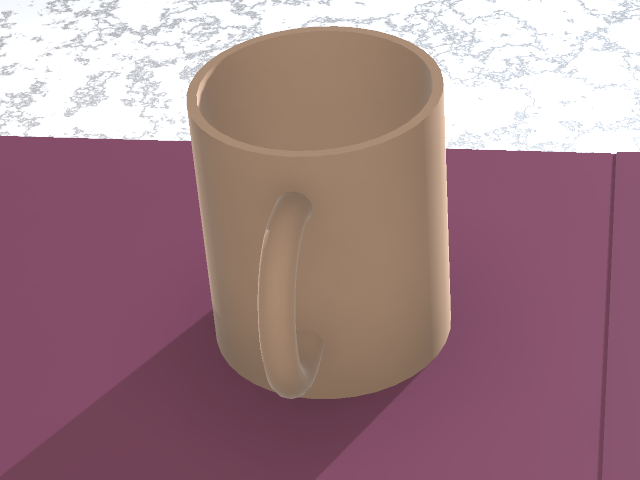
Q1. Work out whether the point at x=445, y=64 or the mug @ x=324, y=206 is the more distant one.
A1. The farther one is the point at x=445, y=64.

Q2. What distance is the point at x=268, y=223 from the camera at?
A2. I'd estimate 18.3 in.

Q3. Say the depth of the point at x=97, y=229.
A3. Maybe 23.5 in.

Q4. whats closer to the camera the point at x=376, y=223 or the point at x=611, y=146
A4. the point at x=376, y=223

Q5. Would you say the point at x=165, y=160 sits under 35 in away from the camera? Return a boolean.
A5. True

